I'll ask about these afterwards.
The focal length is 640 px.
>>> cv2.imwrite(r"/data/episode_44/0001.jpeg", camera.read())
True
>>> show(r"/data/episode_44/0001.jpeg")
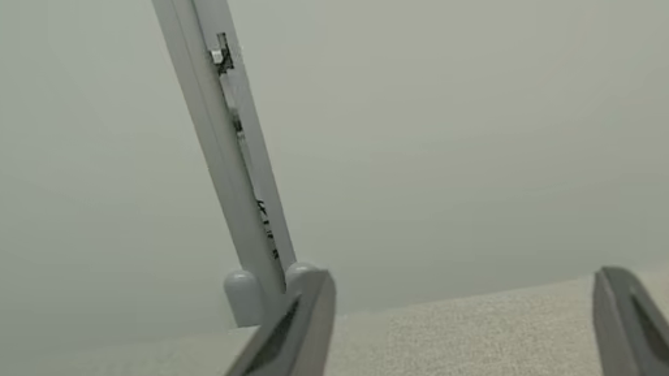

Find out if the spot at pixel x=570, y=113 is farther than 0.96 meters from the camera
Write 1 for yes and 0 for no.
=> 0
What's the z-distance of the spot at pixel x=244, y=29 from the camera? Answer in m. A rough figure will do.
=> about 0.65 meters
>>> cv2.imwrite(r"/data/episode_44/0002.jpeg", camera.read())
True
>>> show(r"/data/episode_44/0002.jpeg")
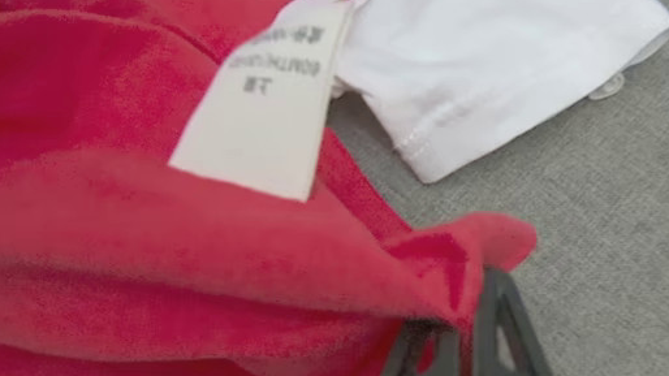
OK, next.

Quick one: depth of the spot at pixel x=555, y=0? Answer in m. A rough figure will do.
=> about 0.17 meters
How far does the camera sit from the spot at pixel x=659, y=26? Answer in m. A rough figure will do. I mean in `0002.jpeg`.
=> about 0.17 meters
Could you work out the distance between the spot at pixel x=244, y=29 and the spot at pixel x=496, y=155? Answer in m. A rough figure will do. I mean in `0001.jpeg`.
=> about 0.28 meters
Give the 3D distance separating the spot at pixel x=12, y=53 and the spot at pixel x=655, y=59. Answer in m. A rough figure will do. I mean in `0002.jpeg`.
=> about 0.17 meters
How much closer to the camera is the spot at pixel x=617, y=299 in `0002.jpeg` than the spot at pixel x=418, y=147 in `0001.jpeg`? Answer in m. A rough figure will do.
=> 0.52 meters
